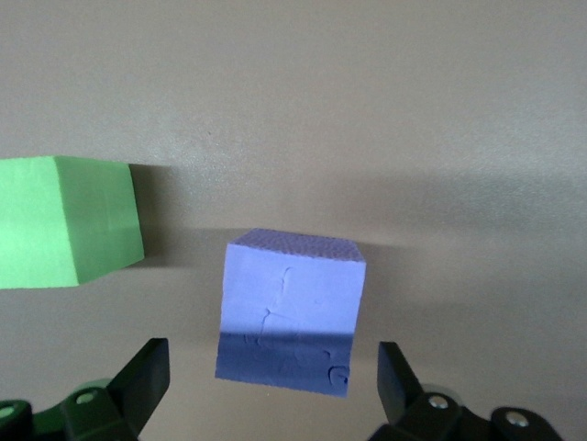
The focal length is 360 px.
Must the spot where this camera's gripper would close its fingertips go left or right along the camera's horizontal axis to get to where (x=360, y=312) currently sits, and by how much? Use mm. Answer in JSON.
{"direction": "right", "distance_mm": 48}

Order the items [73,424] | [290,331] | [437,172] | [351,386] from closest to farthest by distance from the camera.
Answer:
[73,424], [290,331], [437,172], [351,386]

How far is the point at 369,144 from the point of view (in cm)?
19.7

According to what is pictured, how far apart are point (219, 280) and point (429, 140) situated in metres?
0.145

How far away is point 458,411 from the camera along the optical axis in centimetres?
10.1

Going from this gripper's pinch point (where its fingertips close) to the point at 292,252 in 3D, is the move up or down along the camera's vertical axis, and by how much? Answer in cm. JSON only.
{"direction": "up", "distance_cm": 5.0}

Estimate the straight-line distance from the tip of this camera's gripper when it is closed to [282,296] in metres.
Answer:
0.034

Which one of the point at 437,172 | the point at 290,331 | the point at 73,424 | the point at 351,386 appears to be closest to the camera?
the point at 73,424

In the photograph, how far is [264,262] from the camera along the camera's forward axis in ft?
0.495

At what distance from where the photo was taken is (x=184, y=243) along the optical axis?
0.213 m

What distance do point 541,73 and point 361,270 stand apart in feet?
0.478

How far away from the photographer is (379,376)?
0.483 ft

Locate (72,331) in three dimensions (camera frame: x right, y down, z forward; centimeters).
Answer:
(-14.4, 6.9, 22.7)

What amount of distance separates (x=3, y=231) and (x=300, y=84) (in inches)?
6.32

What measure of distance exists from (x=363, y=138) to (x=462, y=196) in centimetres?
6.4

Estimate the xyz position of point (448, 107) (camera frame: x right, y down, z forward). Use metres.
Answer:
(0.082, -0.063, 0.191)

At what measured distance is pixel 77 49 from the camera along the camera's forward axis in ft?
0.667

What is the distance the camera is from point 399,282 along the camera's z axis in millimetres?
205

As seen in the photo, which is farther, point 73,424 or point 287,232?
point 287,232

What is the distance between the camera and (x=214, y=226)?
21.0 cm

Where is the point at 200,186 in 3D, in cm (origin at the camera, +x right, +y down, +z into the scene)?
(-5.6, -2.2, 20.8)

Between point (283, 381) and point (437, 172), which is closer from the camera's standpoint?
point (283, 381)

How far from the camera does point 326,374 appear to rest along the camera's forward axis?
6.10 inches

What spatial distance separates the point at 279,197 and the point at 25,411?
142 mm

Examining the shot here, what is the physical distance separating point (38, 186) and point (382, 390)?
170 millimetres

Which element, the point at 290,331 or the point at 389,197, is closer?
the point at 290,331

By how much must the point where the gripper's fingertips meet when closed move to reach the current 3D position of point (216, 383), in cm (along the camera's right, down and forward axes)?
(-4.0, 3.8, 5.9)
